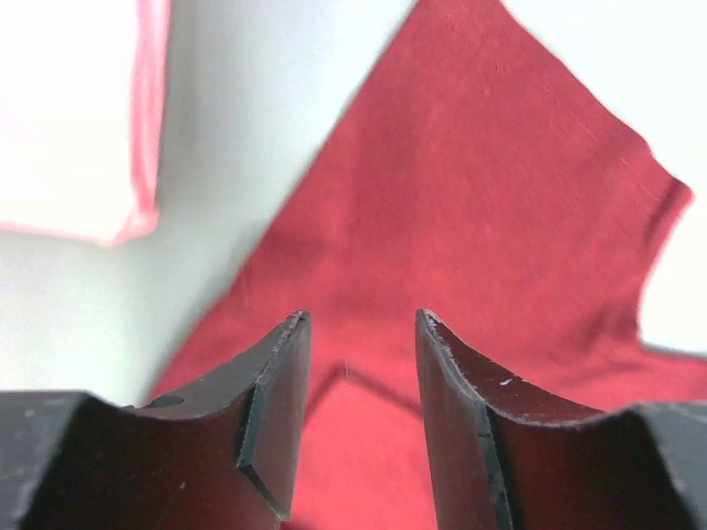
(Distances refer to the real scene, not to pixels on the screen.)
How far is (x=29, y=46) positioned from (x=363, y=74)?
120mm

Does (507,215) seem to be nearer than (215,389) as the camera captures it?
No

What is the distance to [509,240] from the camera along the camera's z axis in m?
0.221

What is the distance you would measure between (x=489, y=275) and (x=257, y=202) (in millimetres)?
122

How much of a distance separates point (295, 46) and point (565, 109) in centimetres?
13.1

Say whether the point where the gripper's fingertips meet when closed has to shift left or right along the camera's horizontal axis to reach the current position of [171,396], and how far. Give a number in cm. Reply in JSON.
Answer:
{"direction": "left", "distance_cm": 3.5}

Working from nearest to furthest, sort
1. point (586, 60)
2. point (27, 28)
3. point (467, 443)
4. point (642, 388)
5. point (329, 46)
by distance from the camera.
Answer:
point (467, 443) < point (27, 28) < point (329, 46) < point (586, 60) < point (642, 388)

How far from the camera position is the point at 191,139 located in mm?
183

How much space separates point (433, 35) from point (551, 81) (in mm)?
62

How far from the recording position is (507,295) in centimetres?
22.8

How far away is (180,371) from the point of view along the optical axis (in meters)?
0.207

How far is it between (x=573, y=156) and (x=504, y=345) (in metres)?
0.105

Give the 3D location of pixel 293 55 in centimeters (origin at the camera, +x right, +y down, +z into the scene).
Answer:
(-2.8, -8.9, 18.1)

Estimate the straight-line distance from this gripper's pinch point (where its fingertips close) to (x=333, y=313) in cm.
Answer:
6.6

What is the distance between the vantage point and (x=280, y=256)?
0.661ft

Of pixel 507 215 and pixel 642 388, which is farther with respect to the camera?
pixel 642 388

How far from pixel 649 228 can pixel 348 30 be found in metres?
0.189

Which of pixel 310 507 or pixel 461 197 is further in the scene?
pixel 310 507

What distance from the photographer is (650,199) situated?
0.229 meters

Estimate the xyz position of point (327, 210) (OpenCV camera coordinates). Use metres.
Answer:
(-0.015, -0.026, 0.200)

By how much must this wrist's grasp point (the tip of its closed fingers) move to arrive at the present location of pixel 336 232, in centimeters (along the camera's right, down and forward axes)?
(-1.2, -3.5, 5.4)

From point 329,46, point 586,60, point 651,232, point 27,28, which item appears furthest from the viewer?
point 651,232

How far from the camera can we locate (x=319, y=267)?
0.677 feet

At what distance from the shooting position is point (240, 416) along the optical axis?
0.068 meters

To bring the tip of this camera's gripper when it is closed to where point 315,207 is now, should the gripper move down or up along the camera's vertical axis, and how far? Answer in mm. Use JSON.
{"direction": "up", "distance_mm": 46}

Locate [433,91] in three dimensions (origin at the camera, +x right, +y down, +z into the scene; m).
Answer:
(0.034, -0.079, 0.194)

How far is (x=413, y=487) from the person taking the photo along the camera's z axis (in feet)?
0.822
